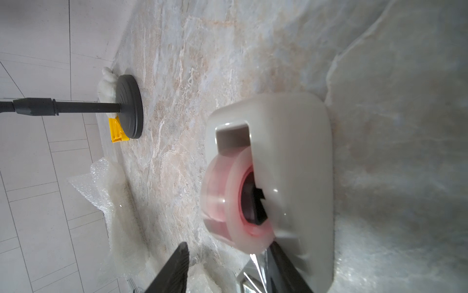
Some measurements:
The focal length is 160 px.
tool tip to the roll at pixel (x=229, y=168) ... 4.8 cm
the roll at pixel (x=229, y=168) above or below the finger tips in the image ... above
